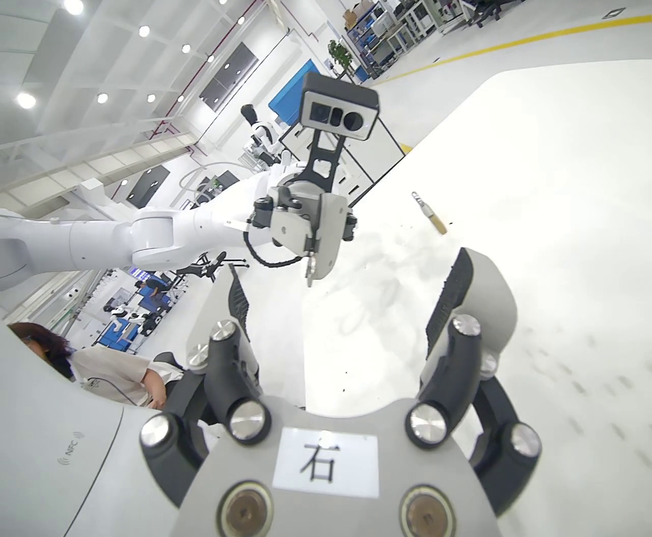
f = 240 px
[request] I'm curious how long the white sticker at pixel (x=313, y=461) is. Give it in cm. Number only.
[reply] 2.2
